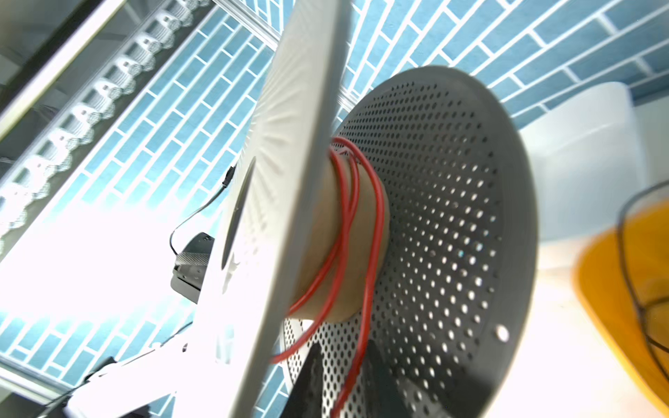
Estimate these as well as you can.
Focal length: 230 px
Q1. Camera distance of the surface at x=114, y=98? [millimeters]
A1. That's 618 millimeters.

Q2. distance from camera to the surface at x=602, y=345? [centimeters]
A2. Close to 23.1 centimeters.

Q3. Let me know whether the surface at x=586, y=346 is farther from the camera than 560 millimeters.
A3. No.

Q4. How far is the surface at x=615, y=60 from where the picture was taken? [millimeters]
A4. It's 336 millimeters away.

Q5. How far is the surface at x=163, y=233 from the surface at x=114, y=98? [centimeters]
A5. About 35.4 centimeters apart.

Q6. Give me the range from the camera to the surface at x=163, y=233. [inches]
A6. Somewhere near 25.0 inches.

